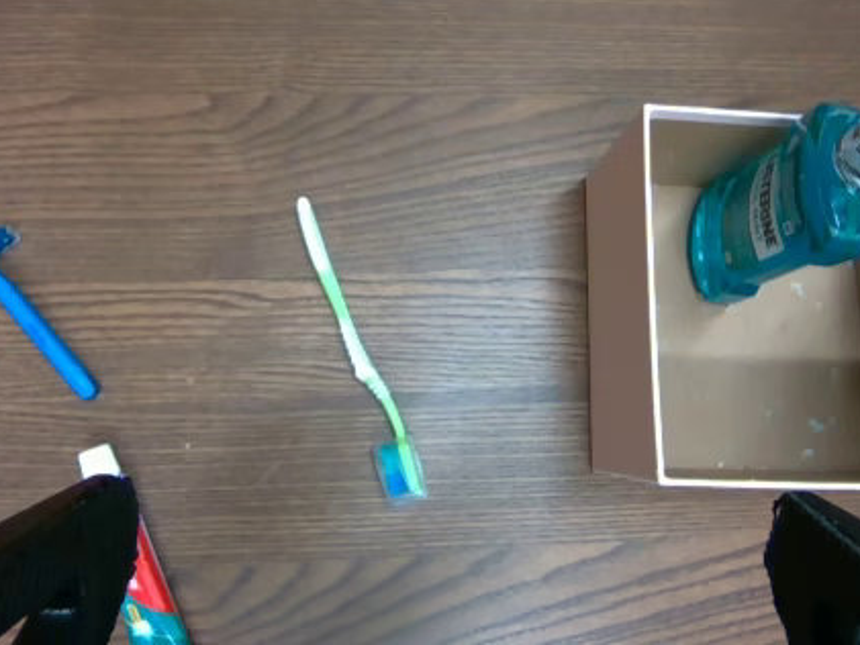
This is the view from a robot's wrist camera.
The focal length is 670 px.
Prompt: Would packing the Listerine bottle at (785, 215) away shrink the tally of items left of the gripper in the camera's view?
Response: no

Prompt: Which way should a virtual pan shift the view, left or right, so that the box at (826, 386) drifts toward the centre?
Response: right

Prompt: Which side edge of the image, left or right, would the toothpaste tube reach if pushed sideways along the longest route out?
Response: right

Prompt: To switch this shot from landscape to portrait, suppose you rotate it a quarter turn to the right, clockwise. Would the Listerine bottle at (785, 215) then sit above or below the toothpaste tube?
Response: below

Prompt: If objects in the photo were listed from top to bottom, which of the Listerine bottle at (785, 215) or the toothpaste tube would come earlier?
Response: the Listerine bottle

